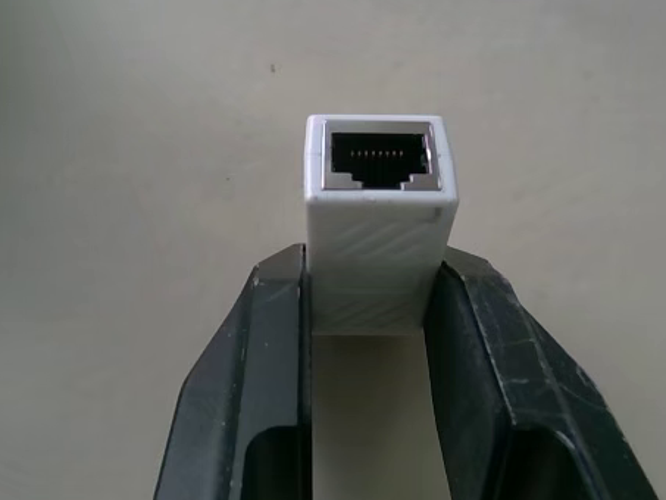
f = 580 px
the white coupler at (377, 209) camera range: 7.7 cm.
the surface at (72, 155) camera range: 11.3 cm.
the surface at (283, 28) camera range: 12.9 cm.
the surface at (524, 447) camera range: 6.3 cm.
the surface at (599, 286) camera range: 11.0 cm.
